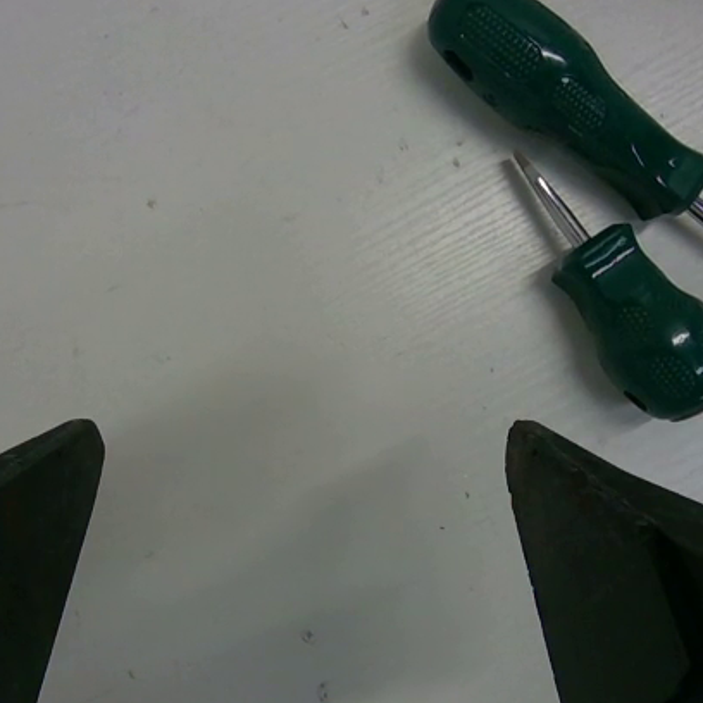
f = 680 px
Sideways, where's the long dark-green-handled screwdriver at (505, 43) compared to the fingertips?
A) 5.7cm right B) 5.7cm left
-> A)
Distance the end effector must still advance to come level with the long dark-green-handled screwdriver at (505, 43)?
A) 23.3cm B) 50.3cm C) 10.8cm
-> C)
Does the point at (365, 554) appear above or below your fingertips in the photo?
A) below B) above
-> A)
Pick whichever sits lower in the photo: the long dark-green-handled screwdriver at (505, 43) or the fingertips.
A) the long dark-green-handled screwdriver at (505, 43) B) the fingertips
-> B)
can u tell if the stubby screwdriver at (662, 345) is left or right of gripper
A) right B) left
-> A)
